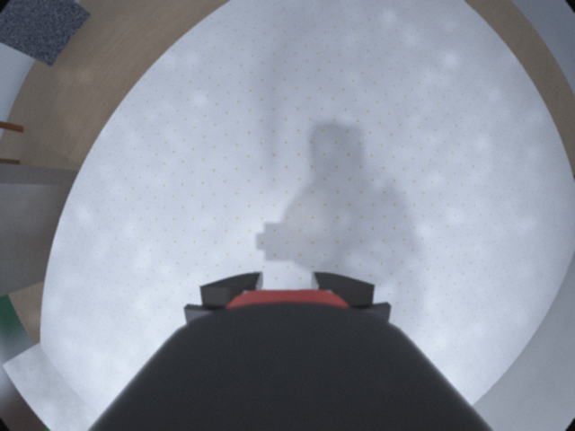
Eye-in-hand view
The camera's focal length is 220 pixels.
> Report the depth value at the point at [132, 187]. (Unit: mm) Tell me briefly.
Maybe 211 millimetres.
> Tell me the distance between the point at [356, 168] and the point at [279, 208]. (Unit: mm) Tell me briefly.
Roughly 84 millimetres.
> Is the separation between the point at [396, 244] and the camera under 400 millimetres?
Yep
